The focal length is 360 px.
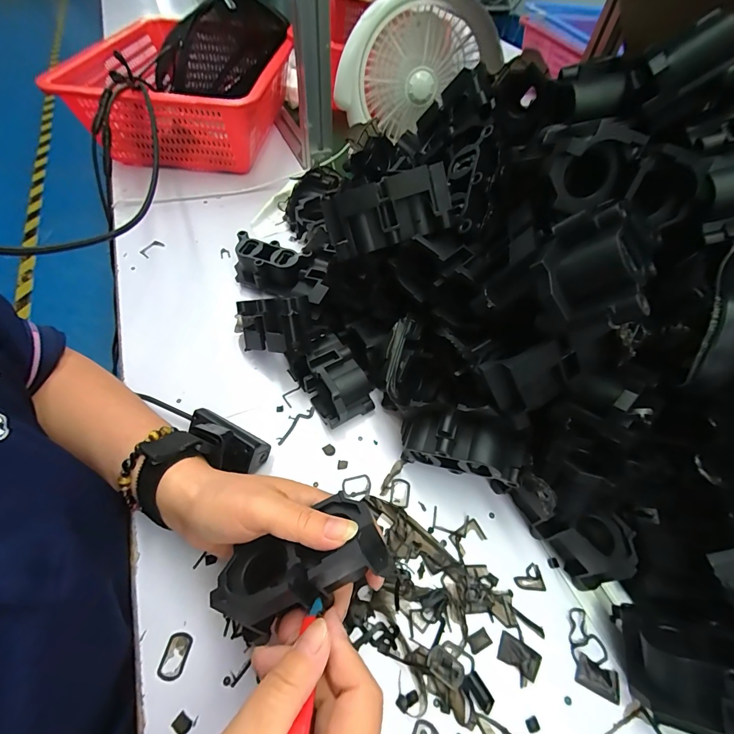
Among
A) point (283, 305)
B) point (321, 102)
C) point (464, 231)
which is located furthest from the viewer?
point (321, 102)

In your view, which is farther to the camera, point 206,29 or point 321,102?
point 206,29

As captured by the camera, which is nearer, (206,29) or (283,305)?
(283,305)

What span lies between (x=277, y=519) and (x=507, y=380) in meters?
0.164

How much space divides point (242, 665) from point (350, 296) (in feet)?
0.988

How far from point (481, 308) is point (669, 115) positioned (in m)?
0.169

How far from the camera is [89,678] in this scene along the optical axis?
0.198 m

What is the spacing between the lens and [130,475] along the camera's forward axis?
25.5 centimetres

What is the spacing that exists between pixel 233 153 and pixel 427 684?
2.276 ft

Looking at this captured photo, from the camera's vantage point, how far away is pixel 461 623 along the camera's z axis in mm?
261

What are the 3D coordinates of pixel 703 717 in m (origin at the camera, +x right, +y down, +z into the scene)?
(0.189, 0.197, 0.203)

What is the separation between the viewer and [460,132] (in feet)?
1.306

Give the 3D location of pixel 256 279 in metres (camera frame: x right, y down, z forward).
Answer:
(-0.129, -0.102, 0.423)

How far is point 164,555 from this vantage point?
280 millimetres

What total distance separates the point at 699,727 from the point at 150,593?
0.351 metres

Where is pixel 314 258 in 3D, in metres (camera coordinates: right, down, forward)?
(-0.062, -0.129, 0.430)

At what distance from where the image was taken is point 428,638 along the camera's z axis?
0.840 feet

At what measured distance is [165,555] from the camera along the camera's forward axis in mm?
280

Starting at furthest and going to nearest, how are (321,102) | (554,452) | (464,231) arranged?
(321,102), (464,231), (554,452)

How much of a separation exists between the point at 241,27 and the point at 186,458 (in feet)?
3.062

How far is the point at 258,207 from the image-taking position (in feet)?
1.864

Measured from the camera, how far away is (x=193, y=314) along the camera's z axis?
1.504 feet

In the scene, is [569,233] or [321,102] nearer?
[569,233]
